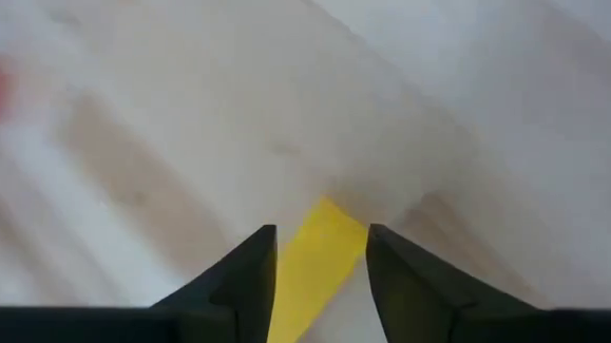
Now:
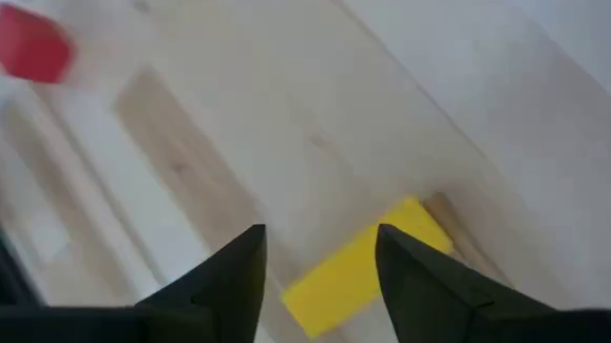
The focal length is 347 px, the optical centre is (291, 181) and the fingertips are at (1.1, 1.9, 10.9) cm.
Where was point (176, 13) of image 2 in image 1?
[109, 25]
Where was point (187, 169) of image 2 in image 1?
[143, 197]
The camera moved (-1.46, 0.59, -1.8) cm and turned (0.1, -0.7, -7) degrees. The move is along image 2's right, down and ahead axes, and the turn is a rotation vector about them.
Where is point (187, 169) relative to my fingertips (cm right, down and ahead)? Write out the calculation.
Same point in image 1: (143, 197)
Lens distortion: small
Without the rotation = (143, 197) rotated by (-0.1, 0.7, 7) degrees = (147, 180)
Parallax in x = 147 − 187 = -40 px
Pixels from centre = 147 − 291 = -144 px
Depth = (focal length × move right − pixels from centre × move ahead) / parallax = (347 × (-1.46) − (-144) × (-1.8)) / (-40) = (-506.62 − 259.2) / (-40) = -765.82 / (-40) = 19.1 cm
Right of the camera = (x − centre x) × depth / focal length = (187 − 291) × 19.1 / 347 = -5.7 cm
Down from the camera = (y − centre y) × depth / focal length = (169 − 181) × 19.1 / 347 = -0.7 cm
Offset = (right, down, depth) − fingertips = (-5.7, -0.7, 19.1) − (1.1, 1.9, 10.9) = (-6.8, -2.6, 8.2) cm
Between the fingers? no
